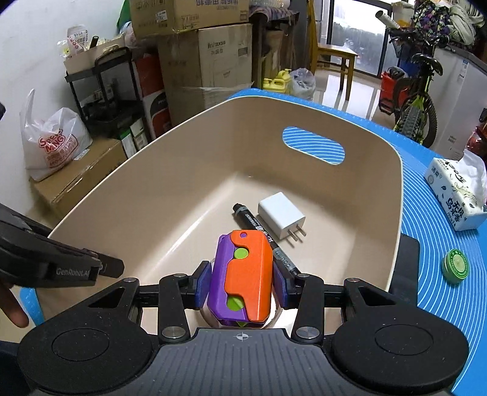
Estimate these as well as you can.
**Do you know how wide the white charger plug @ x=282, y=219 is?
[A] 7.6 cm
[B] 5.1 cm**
B

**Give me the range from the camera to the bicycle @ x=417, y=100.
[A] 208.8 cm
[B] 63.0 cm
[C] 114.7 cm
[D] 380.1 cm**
B

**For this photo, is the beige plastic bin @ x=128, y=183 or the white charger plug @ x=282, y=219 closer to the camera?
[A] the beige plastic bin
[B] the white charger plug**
A

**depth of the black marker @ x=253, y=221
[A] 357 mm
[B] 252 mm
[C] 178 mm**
B

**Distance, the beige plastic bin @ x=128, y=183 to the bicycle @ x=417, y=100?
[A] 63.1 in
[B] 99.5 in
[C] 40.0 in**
C

